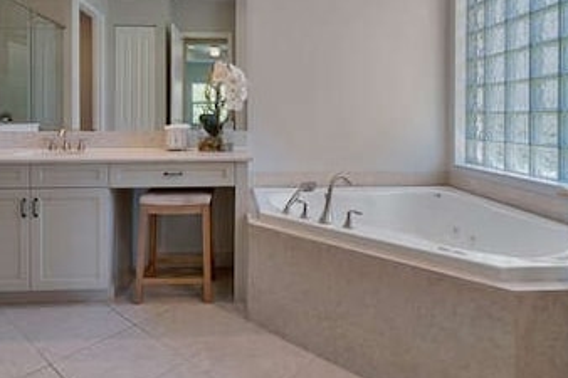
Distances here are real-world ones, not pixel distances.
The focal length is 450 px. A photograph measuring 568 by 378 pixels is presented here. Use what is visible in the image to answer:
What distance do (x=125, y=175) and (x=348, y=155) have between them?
4.89ft

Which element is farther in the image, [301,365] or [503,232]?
[503,232]

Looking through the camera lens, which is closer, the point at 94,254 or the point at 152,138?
the point at 94,254

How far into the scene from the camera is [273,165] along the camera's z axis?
10.0ft

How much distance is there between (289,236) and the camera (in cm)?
218

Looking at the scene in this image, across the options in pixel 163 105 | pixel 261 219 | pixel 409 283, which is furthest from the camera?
pixel 163 105

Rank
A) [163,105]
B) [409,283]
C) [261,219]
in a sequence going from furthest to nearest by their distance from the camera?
[163,105], [261,219], [409,283]

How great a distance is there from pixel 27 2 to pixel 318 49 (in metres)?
1.94

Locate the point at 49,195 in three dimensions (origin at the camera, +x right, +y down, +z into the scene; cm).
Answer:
(-127, 3, 235)

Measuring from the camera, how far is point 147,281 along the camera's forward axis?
8.26ft

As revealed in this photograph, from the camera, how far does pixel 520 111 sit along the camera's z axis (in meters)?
2.61

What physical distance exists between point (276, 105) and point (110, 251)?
4.54 ft

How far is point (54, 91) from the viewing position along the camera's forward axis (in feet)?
9.07

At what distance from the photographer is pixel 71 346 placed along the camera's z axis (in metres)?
2.07

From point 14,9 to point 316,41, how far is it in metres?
2.01

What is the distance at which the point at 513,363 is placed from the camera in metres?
1.55

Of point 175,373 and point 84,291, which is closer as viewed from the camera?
point 175,373

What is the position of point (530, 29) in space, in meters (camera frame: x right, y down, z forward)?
(1.32, -0.88, 2.47)

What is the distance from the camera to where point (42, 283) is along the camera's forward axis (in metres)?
2.40

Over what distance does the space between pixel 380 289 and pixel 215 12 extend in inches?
79.7

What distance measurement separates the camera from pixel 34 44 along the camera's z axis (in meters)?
2.71

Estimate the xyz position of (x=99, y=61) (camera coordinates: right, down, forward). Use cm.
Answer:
(-123, -85, 279)

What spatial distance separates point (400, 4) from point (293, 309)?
2121 mm
